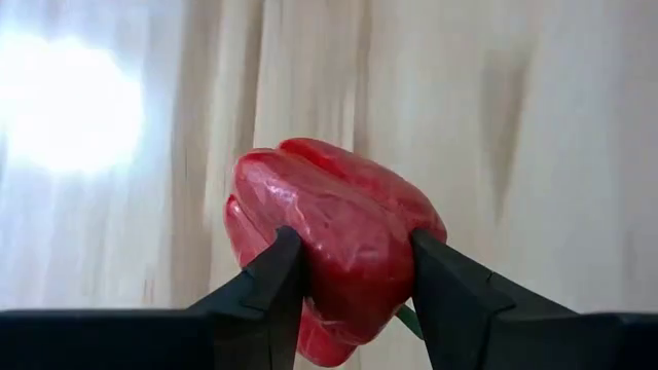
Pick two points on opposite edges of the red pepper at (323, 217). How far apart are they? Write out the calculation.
Physical span ≈ 6.7 cm
Opposite edges: (276, 148), (391, 316)
Apparent span = √((391 - 276)² + (316 - 148)²) = 204 px
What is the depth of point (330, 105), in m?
0.262
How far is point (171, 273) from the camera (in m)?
0.293
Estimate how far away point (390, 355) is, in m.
0.242
